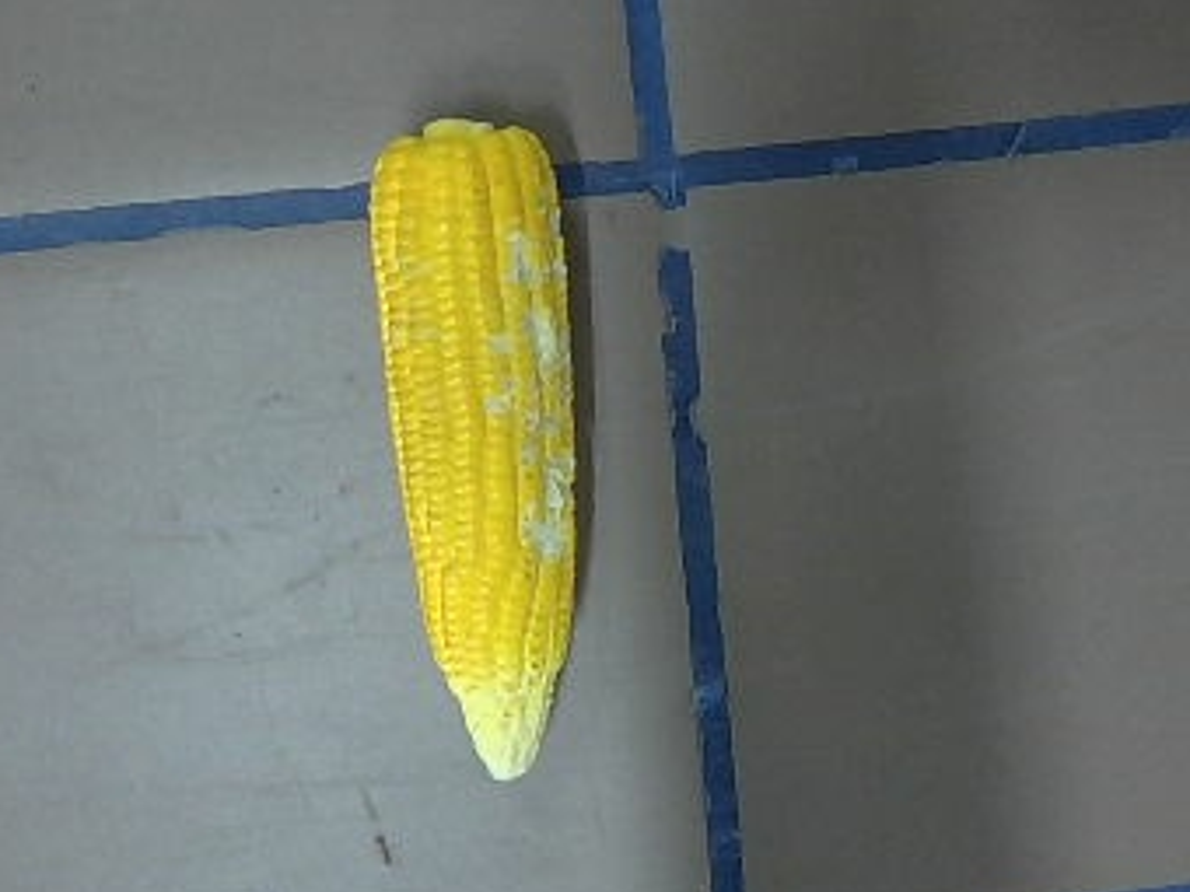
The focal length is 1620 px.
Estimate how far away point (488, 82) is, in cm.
46.8
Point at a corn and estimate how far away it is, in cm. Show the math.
Position in the image: (467, 229)
Edge pixels: (453, 119), (524, 772)
Size in the image = √((524 - 453)² + (772 - 119)²) = 657 px
Physical size ≈ 18.9 cm
Distance = focal length × physical size / size in the image = 1620 × 18.9 / 657 = 46.6 cm
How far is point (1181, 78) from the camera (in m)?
0.475
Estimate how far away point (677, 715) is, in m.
0.495
